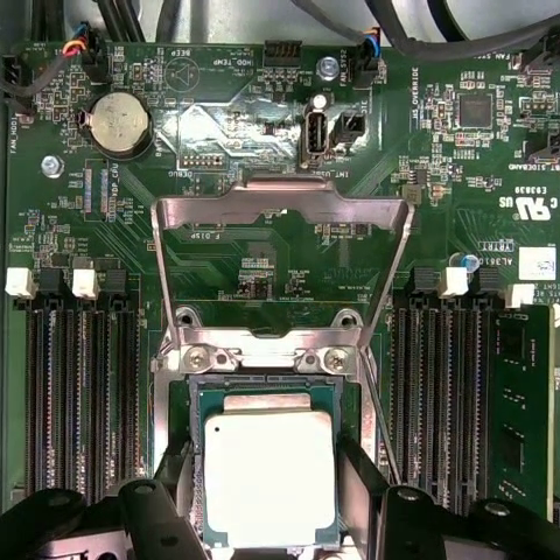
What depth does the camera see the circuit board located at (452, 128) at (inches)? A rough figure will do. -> 6 inches from the camera.
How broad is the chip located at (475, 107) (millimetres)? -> Best guess: 11 millimetres.
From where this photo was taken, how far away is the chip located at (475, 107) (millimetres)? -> Depth: 159 millimetres.
